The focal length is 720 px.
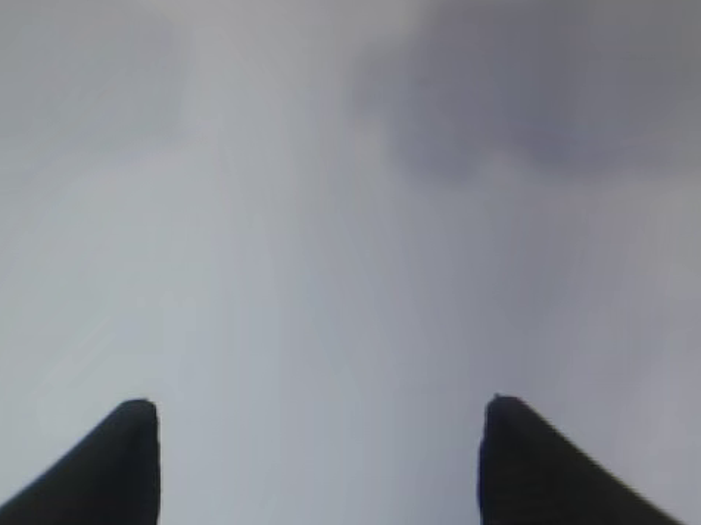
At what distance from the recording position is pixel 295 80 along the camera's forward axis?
0.26 metres

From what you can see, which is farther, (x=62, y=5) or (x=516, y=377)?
(x=516, y=377)

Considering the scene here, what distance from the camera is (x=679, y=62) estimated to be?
271 millimetres

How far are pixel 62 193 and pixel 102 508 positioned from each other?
19.2cm

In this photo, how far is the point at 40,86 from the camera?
25.3cm

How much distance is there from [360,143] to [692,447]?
17.4cm

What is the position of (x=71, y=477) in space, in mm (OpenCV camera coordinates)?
(-35, 27, 90)

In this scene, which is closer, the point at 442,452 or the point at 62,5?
the point at 62,5

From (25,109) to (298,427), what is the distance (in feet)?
0.51

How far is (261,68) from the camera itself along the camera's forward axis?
259 millimetres

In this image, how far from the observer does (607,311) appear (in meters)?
0.28

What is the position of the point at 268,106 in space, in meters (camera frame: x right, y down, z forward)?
(-0.030, -0.057, 0.261)

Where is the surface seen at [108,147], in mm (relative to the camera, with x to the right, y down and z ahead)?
(-88, -42, 258)

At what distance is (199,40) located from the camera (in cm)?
25.6

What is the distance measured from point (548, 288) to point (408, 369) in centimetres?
6.1

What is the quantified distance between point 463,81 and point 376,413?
0.420 ft

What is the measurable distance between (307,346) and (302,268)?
0.03 metres

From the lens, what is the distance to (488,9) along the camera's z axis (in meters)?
0.26

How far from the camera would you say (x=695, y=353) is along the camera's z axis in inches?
11.24

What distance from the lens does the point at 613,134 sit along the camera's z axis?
272 mm

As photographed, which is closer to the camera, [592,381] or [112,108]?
[112,108]
